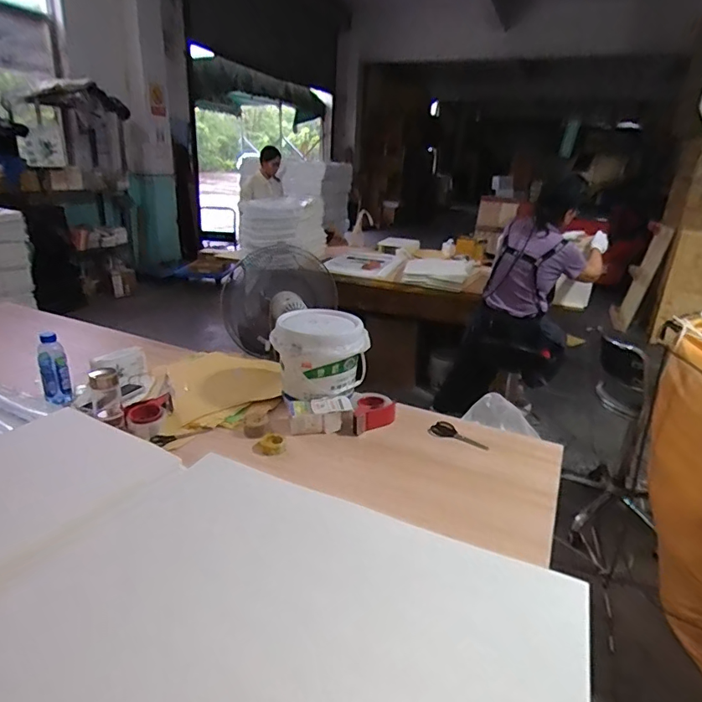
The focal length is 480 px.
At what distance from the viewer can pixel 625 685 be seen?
4.770 ft

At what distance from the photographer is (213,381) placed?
4.822 ft

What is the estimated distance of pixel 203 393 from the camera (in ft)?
4.564

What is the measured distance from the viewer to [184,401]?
4.448 ft

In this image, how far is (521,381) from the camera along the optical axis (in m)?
2.498

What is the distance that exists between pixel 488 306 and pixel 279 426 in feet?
4.400

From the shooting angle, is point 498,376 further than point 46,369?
Yes

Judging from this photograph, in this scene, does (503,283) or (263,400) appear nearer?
(263,400)

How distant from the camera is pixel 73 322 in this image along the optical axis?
2.054 metres

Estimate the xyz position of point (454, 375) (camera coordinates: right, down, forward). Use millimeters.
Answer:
(557, 133, 2585)

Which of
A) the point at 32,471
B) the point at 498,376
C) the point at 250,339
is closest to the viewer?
the point at 32,471

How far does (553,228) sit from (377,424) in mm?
1431

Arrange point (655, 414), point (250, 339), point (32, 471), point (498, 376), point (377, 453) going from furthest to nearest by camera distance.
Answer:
1. point (498, 376)
2. point (250, 339)
3. point (655, 414)
4. point (377, 453)
5. point (32, 471)

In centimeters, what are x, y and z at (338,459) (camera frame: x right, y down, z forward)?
(-3.2, 26.9, 119.0)

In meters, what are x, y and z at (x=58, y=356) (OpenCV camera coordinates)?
(-0.820, 0.015, 1.345)

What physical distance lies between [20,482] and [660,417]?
1814 millimetres

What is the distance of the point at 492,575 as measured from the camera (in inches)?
21.21

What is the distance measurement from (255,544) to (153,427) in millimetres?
764

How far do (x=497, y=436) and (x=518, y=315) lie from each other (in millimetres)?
1073

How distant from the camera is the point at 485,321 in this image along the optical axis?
7.740ft

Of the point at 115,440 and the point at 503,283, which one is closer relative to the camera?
the point at 115,440

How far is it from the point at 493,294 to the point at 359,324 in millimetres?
1112

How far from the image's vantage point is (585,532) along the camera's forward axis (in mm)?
1997
